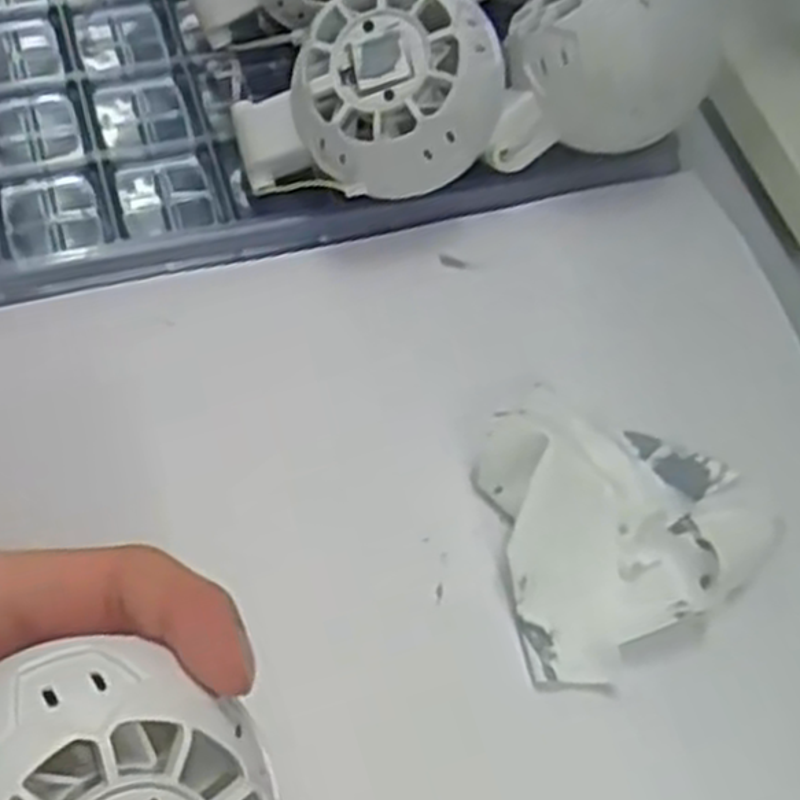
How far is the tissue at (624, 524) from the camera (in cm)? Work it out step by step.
Opposite edges: (502, 548), (775, 546)
True size ≈ 7.5 cm
Apparent size = √((775 - 502)² + (548 - 546)²) = 273 px
Focal length ≈ 1100 px
Depth = focal length · true size / apparent size = 1100 · 7.5 / 273 = 30.2 cm
